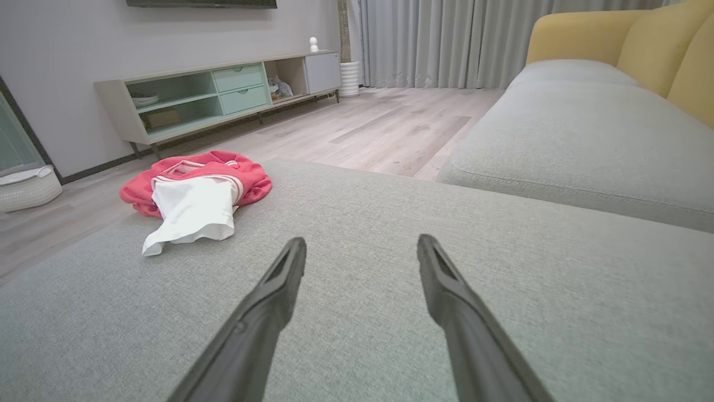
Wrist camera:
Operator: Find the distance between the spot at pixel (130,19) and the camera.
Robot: It's 165.3 centimetres away.
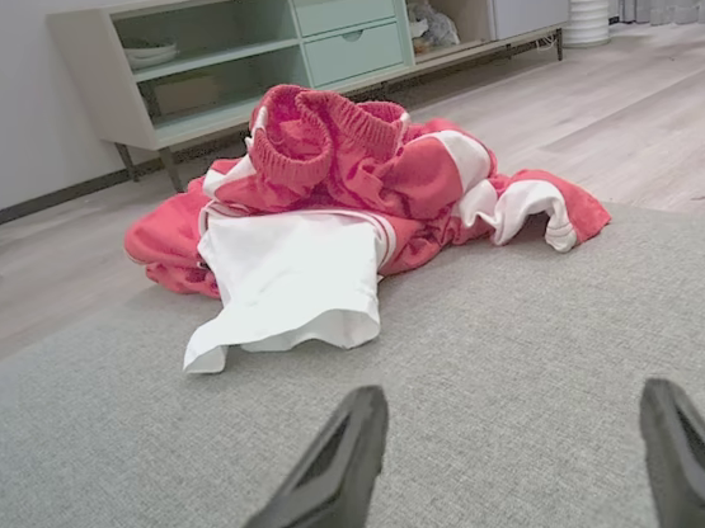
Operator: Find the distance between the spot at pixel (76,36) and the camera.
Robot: It's 203.0 centimetres away.
